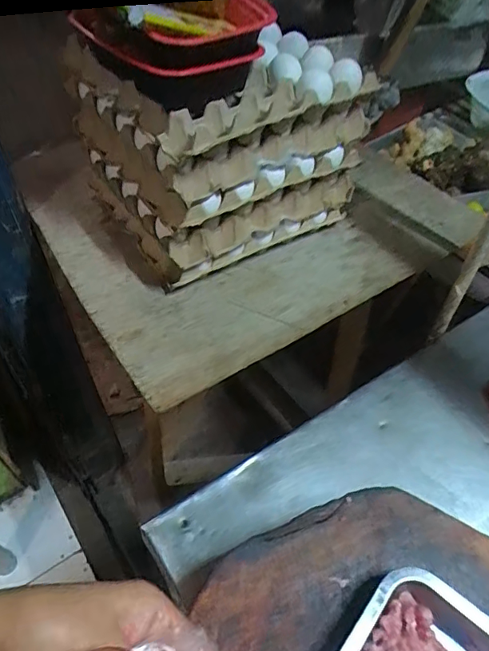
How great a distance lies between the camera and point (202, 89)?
0.500m

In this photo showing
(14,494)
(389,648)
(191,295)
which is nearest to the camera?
(389,648)

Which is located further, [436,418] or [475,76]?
[475,76]

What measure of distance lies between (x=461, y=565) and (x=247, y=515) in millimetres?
244

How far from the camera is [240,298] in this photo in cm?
64.5

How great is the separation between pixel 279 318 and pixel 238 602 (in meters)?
0.320

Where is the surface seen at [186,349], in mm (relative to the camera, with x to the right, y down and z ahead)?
(-69, 29, 587)

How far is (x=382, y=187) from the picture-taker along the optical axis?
816 mm

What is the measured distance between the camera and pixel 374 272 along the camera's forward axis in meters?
0.689

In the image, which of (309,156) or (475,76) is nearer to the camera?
(309,156)

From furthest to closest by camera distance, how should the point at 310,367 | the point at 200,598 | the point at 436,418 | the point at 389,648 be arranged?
the point at 310,367, the point at 436,418, the point at 200,598, the point at 389,648

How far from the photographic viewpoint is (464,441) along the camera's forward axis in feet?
2.264

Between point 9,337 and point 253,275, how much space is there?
48.4 cm

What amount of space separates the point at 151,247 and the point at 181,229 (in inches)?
3.15

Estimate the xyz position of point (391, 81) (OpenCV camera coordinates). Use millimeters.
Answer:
(311, -517, 1046)

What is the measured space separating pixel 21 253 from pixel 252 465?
0.494 meters

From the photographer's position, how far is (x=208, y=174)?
545mm

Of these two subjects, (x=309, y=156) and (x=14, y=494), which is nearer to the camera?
(x=309, y=156)

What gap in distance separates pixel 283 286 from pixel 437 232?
269 millimetres

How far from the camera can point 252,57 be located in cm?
52.1

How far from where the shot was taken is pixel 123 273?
0.651m

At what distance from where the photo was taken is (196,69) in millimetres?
465

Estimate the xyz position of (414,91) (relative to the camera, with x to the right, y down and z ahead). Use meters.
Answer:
(0.396, -0.547, 1.153)
